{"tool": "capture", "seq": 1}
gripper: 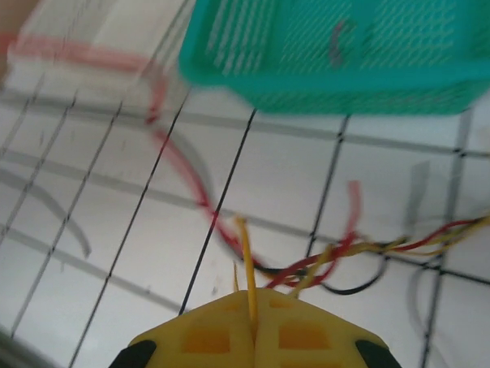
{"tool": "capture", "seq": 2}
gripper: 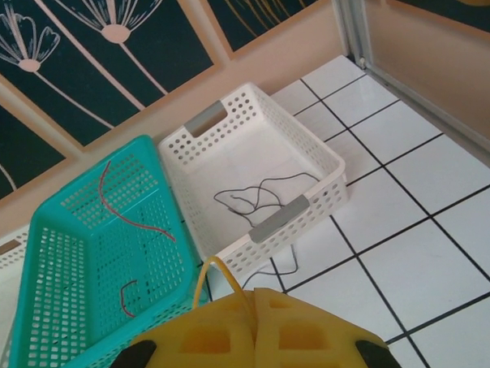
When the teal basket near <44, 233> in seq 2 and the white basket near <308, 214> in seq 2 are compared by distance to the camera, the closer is the white basket.
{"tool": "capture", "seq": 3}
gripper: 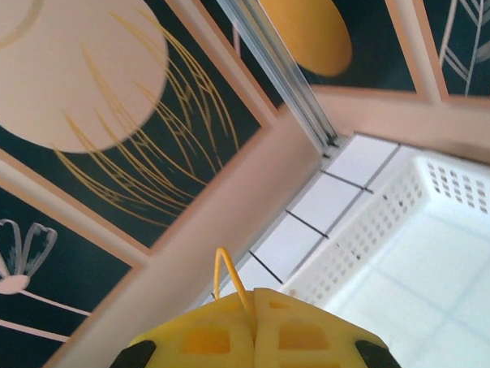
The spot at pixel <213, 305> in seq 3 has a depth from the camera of 7.9 centimeters.
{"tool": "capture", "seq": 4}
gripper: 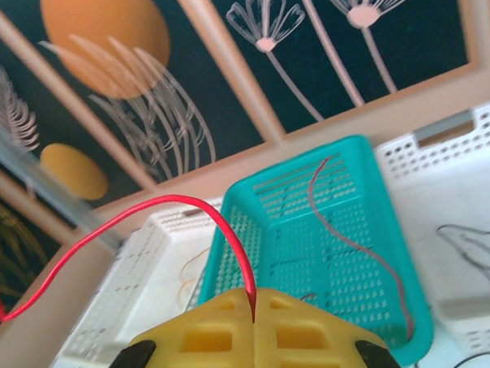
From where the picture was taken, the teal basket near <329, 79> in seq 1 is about 21.3 centimeters away.
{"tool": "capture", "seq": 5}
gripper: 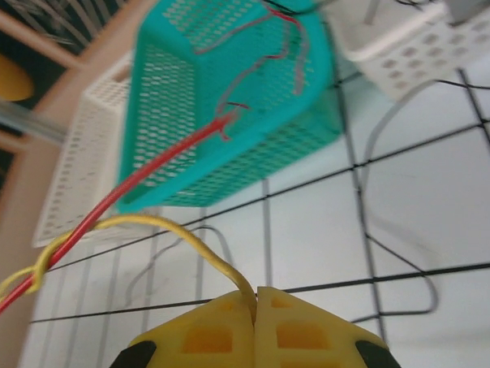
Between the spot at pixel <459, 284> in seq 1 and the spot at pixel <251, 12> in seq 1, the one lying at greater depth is the spot at pixel <251, 12> in seq 1.
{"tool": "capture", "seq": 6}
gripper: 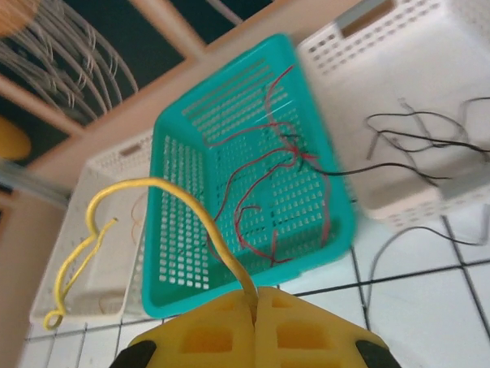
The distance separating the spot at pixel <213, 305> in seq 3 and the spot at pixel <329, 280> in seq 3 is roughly 37.1 centimeters.
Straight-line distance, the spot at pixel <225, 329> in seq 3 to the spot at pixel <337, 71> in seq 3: 50.4 centimeters.
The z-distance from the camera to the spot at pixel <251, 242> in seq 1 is 30.1 centimeters.
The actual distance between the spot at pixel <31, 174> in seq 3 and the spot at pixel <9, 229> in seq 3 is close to 8.7 centimeters.
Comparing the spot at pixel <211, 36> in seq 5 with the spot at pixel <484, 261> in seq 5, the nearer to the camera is the spot at pixel <484, 261> in seq 5.
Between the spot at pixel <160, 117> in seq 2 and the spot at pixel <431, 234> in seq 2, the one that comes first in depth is the spot at pixel <431, 234> in seq 2.
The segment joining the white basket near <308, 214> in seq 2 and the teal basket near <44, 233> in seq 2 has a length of 46.0 centimeters.
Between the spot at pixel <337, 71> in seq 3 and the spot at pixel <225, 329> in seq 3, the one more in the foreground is the spot at pixel <225, 329> in seq 3.
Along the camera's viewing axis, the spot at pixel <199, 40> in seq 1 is 27.7 centimeters out.
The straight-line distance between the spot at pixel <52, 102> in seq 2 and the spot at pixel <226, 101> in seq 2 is 31.1 centimeters.
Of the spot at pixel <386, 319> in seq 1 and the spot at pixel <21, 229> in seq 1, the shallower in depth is the spot at pixel <386, 319> in seq 1.
